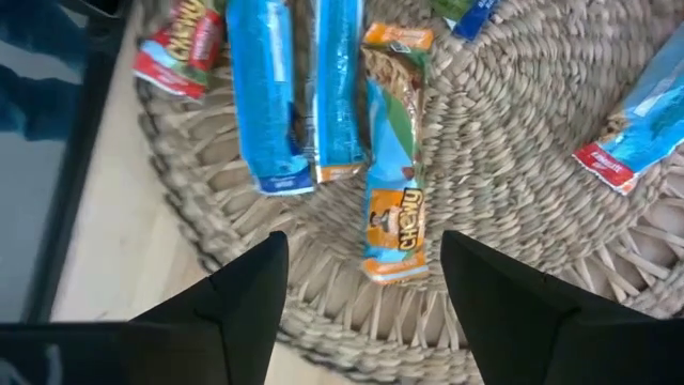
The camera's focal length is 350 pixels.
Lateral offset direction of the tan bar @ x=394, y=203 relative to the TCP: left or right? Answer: Right.
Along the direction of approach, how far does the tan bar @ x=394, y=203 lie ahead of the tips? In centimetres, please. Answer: Roughly 6.5cm.
